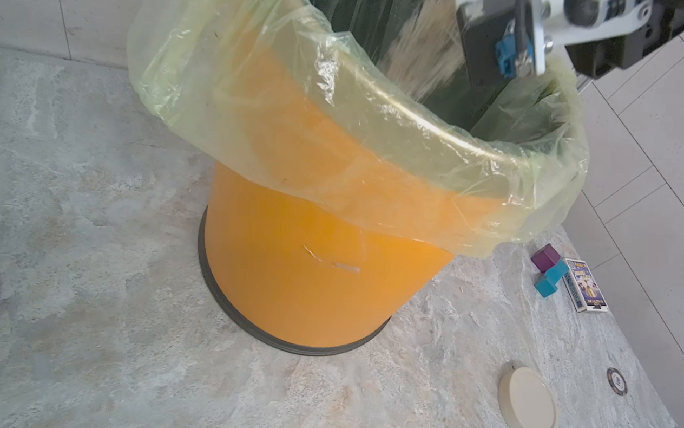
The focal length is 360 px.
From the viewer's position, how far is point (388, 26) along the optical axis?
31.8 cm

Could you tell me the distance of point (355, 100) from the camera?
0.159 meters

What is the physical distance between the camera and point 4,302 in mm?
300

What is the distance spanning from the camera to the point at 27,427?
0.262 m

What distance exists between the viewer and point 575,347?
1.621 ft

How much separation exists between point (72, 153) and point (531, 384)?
546 millimetres

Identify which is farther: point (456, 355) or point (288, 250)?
point (456, 355)

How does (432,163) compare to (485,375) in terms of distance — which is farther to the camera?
(485,375)

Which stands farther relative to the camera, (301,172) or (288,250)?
(288,250)

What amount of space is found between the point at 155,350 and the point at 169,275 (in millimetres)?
65

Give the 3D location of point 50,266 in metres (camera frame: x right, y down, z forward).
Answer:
(-0.230, 0.041, 0.324)

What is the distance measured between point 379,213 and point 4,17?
0.451 metres

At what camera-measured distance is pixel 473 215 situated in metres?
0.186

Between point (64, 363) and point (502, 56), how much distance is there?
0.350 m

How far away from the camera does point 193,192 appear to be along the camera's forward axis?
0.409 metres

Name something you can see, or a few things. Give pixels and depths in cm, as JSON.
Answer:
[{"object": "round dark token", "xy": [615, 382], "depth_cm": 48.5}, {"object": "small box", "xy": [583, 285], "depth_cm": 55.9}, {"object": "desk", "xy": [111, 355], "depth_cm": 30.1}]

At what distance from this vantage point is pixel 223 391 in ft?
1.019

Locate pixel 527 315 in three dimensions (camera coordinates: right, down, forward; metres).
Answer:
(0.273, 0.140, 0.492)
